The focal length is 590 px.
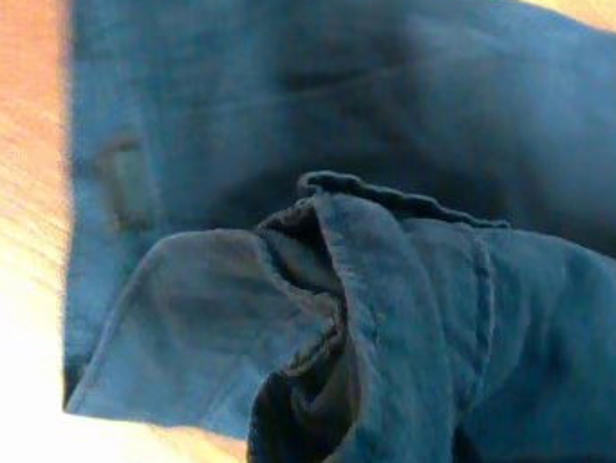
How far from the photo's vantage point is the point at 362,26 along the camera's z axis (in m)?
0.284

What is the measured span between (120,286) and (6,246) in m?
0.043

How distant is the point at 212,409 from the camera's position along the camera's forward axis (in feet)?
0.782

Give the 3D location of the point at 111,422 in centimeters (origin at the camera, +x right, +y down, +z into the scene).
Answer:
(-7.7, 7.6, 24.8)

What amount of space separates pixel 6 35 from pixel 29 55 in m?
0.010

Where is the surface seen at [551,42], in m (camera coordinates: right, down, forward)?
(0.142, -0.110, 0.326)

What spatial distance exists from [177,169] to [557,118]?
0.211m

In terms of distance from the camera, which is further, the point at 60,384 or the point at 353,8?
the point at 353,8

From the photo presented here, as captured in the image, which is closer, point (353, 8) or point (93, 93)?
point (93, 93)

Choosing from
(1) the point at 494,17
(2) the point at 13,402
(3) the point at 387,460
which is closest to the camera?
(3) the point at 387,460

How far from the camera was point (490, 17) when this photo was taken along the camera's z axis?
1.022ft

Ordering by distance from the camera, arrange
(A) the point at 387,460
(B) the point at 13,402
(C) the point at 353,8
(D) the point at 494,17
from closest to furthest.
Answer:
(A) the point at 387,460
(B) the point at 13,402
(C) the point at 353,8
(D) the point at 494,17

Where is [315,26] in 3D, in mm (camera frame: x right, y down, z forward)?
(5, -95, 277)

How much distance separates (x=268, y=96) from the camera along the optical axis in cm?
26.7

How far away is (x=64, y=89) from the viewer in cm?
25.2

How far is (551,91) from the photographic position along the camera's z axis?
1.058 ft

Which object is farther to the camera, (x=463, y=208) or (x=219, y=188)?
(x=463, y=208)

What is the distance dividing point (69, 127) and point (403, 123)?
14.5 centimetres

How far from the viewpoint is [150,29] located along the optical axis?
0.258 m

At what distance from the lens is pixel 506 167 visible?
0.308 meters

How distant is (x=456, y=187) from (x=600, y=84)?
5.08 inches

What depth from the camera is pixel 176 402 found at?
241mm
